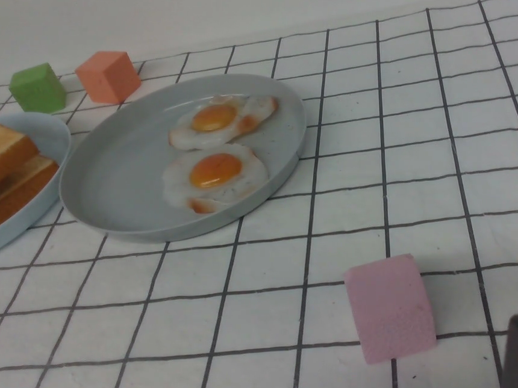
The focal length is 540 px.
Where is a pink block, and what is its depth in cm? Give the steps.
Location: (383, 283)
Edges: (378, 261), (403, 355)
Apparent span = √((403 − 378)² + (355 − 261)²) = 97 px
Actual span ≈ 4.7 cm
Depth = focal length × actual span ÷ apparent span = 540 × 4.7 ÷ 97 = 26.2 cm
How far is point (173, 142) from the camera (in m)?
0.435
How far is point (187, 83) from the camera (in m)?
0.478
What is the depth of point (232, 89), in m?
0.472
